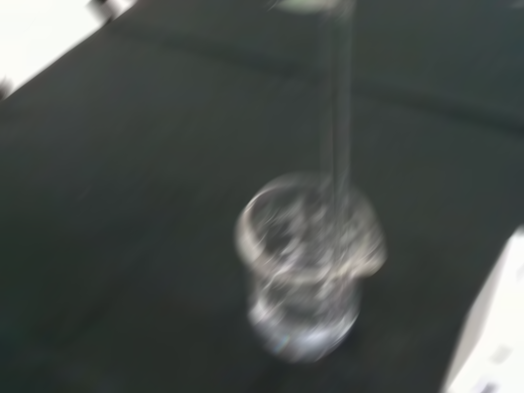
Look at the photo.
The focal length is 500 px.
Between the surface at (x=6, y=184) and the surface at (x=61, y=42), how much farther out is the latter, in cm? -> The surface at (x=61, y=42) sits 155.6 cm further back.
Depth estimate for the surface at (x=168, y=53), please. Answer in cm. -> About 54.9 cm from the camera.
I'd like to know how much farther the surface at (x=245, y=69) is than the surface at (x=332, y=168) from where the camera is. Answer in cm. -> Looks like 10.4 cm.
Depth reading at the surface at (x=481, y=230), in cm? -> I'd say 37.0 cm.
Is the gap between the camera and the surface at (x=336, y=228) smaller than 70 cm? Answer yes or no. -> yes
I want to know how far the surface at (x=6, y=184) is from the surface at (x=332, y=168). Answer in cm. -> 27.4 cm
